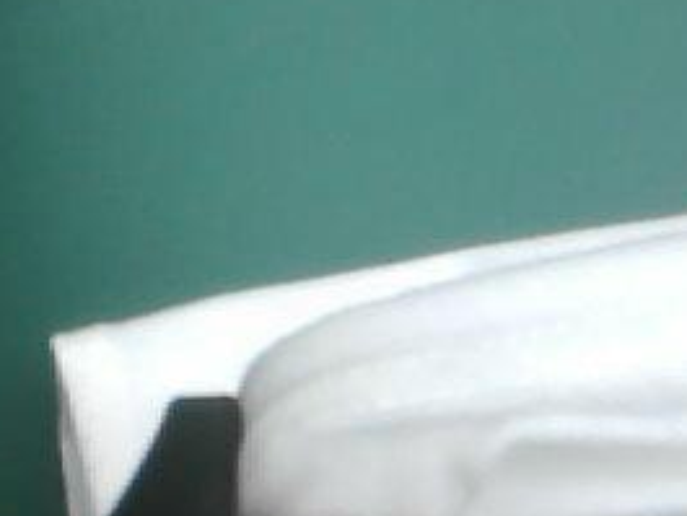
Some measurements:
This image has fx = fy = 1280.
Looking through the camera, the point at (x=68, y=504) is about 19.1 cm away.
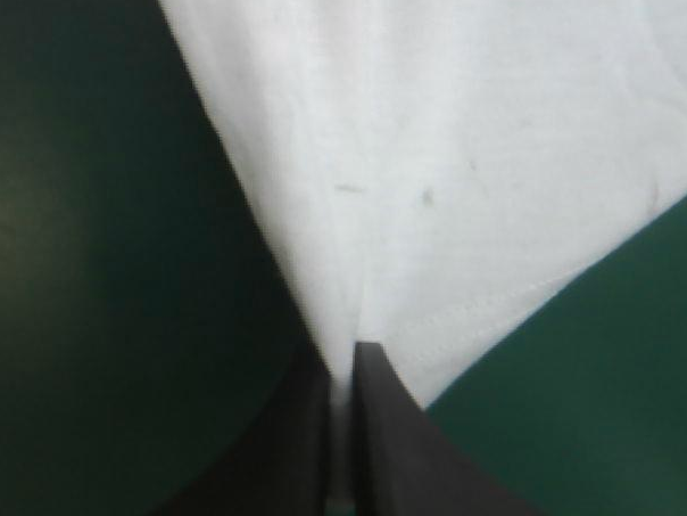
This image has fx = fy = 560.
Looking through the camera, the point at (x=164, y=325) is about 13.8 cm away.
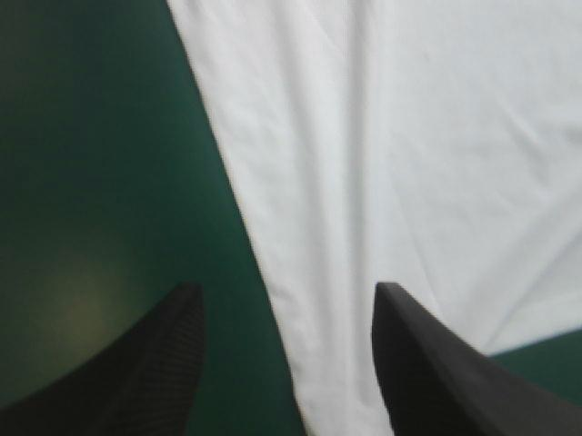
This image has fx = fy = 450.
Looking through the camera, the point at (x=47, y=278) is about 27.3 cm away.
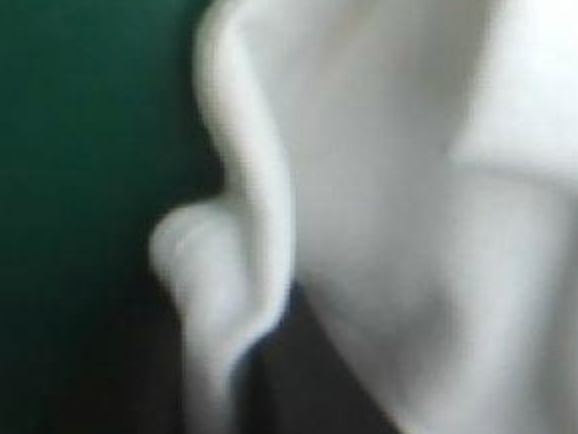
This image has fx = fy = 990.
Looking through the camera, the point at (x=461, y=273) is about 10.8 cm away.
